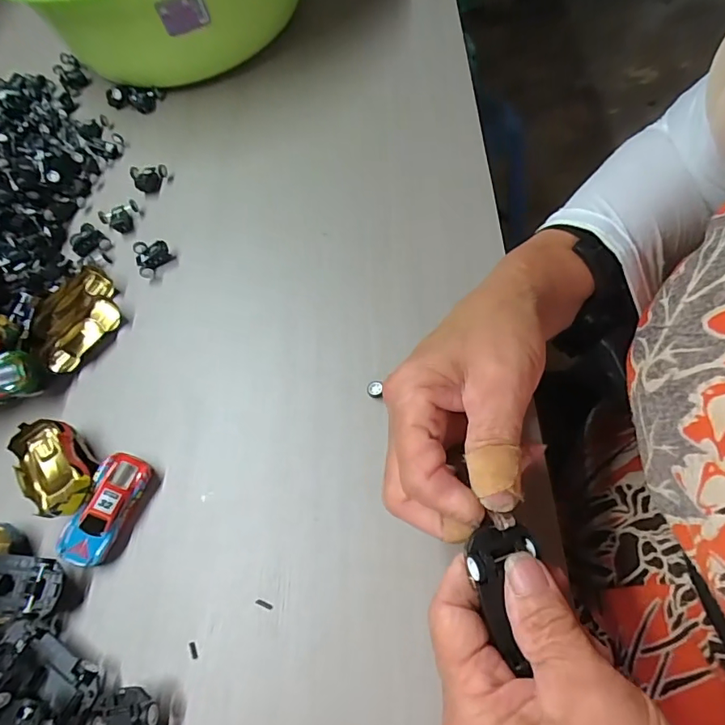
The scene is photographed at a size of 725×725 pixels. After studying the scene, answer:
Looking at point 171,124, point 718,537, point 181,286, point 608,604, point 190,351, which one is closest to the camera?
point 718,537

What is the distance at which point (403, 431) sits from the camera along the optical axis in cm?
20.4

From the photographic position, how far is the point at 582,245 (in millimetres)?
257

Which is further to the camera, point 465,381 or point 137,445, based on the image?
point 137,445

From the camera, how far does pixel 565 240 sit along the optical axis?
26.0 centimetres

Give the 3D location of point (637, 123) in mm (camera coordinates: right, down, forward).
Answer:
(880, -766, 1531)

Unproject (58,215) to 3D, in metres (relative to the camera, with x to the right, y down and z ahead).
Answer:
(-0.269, -0.130, 0.423)

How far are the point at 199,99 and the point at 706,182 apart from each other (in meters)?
0.457

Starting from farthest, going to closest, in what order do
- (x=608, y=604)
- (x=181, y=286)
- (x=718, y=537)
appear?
(x=181, y=286) → (x=608, y=604) → (x=718, y=537)

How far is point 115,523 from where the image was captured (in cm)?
27.5

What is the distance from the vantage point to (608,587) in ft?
0.884

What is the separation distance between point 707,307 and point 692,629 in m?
0.154

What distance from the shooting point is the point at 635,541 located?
0.860 ft

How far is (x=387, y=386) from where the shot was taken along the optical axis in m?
0.216

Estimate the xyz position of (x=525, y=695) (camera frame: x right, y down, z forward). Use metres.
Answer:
(0.055, 0.113, 0.163)

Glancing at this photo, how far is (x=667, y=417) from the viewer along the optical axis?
0.680 ft

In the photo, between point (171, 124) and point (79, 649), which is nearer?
point (79, 649)

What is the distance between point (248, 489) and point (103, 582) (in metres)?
0.095

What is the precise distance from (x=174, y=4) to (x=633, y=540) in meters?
0.530

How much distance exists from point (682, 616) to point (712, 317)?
0.480ft

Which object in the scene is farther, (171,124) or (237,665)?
(171,124)

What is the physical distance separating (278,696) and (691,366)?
0.791 ft

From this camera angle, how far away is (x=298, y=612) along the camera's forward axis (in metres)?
0.248
